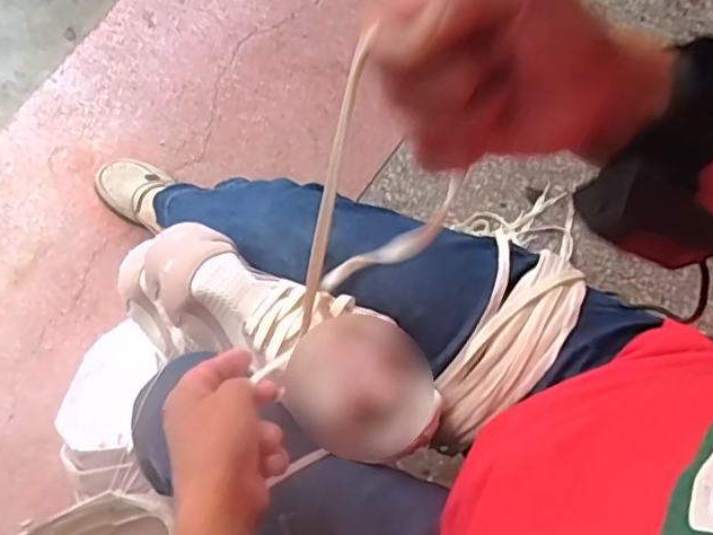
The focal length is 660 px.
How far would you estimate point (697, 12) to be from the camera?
1157mm

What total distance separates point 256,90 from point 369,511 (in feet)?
2.488

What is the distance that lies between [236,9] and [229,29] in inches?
1.72

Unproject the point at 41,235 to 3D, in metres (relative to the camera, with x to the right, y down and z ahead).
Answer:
(-0.472, -0.048, 0.962)

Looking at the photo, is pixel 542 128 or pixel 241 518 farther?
pixel 241 518

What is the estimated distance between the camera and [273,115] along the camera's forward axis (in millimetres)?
1019

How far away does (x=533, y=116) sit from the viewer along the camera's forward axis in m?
0.279

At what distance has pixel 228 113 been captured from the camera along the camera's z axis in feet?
3.348

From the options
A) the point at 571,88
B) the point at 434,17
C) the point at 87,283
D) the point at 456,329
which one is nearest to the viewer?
the point at 434,17

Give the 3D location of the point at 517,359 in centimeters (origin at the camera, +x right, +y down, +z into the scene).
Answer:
(11.8, 6.8, 49.0)

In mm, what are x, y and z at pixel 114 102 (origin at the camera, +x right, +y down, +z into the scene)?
(-385, -263, 1028)

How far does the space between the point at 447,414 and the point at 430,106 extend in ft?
1.040

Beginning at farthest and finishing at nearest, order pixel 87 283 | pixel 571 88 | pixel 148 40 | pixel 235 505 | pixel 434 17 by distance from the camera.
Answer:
pixel 148 40 → pixel 87 283 → pixel 235 505 → pixel 571 88 → pixel 434 17

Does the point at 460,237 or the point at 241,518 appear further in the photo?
the point at 460,237

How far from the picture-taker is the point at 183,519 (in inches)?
12.89

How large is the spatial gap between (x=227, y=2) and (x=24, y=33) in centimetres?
35.2

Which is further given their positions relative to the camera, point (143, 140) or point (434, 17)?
point (143, 140)

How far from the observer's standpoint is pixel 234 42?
1.063 m

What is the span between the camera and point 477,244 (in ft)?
1.740

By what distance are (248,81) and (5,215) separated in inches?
16.79

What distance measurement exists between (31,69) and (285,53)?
1.407ft

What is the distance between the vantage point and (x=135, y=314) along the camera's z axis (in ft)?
1.963

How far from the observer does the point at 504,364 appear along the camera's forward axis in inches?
19.36
